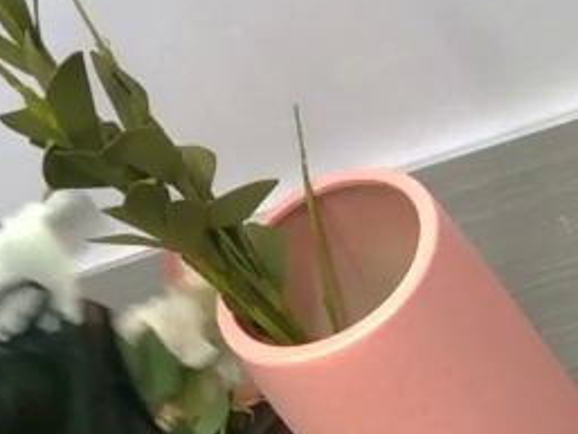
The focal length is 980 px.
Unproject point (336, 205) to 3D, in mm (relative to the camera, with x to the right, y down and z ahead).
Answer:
(19, -4, 371)

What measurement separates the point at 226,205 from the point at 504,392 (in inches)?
4.75

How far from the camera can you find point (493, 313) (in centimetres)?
34.3

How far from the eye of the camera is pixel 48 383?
46.1 centimetres

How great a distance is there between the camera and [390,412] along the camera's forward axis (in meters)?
0.33

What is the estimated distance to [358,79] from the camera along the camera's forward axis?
2.554ft

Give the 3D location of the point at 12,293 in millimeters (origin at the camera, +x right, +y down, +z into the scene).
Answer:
(-133, 39, 492)

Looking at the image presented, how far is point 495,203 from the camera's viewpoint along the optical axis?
2.375ft

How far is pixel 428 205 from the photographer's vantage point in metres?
0.33

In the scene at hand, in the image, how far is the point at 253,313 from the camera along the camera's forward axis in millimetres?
341

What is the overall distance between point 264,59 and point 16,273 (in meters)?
0.34

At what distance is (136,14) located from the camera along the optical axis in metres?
0.77

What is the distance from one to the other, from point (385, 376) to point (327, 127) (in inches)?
20.28

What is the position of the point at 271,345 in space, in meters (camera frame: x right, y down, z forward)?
(-0.005, 0.046, 0.347)

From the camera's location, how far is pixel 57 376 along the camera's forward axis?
469mm
